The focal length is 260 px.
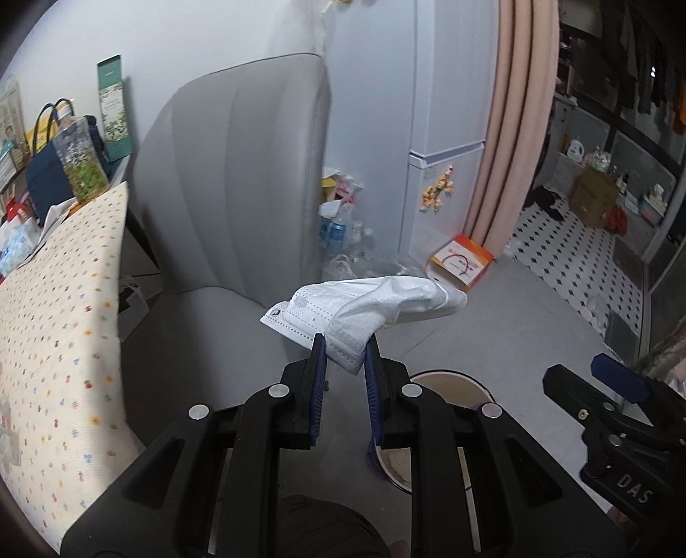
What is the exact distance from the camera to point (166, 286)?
55.7cm

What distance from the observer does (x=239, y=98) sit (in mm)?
331

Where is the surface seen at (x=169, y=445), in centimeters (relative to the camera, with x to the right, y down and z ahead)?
(-4.5, 4.5, 4.7)

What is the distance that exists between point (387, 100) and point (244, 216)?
577 millimetres

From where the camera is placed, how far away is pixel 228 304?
0.54m

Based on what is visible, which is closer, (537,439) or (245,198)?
(245,198)

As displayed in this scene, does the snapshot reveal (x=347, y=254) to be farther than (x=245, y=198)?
Yes

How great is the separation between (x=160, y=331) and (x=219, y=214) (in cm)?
29.9

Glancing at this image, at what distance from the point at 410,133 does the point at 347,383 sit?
0.82 m

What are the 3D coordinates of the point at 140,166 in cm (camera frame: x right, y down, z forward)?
(-41.6, -22.3, 39.0)

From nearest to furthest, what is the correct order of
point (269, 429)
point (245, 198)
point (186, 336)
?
1. point (269, 429)
2. point (245, 198)
3. point (186, 336)

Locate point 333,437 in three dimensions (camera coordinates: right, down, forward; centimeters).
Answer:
(-3.0, 51.3, 71.8)

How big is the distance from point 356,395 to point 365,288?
792 millimetres

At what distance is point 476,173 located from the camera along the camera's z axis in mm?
960

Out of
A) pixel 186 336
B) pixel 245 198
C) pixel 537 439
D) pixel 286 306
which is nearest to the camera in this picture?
pixel 286 306

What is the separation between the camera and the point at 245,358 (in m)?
0.45

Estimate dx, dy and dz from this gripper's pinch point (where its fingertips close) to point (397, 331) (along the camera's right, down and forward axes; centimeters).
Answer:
(20.5, 17.8, 83.0)

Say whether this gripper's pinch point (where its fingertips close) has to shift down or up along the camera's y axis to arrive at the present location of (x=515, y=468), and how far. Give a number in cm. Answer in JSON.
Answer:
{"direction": "down", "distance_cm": 1.7}

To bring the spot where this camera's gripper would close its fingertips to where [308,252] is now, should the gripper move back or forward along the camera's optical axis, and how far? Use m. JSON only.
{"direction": "forward", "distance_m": 0.161}

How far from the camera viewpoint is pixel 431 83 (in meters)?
0.52

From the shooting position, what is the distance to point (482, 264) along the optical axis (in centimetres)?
104.3

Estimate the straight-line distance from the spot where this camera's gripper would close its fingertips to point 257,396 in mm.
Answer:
64

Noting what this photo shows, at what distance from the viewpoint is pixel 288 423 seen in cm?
6.6

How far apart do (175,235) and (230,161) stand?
0.23 m

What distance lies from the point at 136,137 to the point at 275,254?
2.609 ft

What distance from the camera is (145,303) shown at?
2.690 ft

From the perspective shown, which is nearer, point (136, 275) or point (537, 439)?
point (537, 439)
